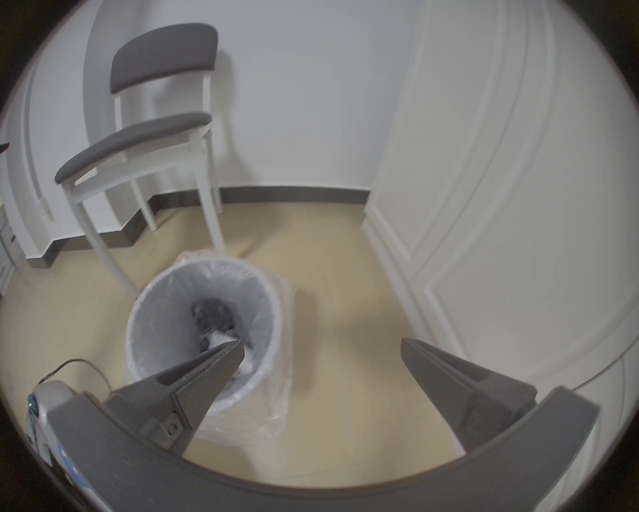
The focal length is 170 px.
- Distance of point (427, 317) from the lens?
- 39.7 centimeters
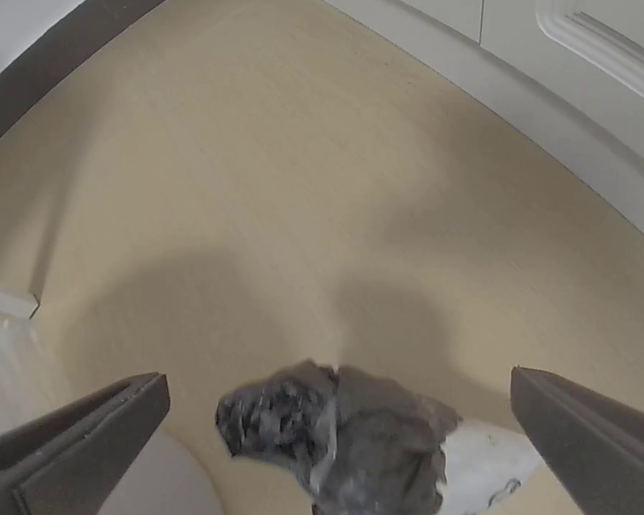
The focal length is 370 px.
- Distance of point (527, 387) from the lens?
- 8.7 centimeters
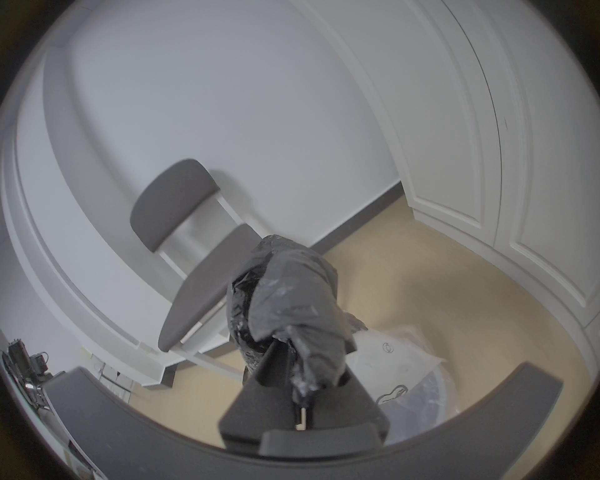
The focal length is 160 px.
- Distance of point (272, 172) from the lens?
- 67.8 centimeters
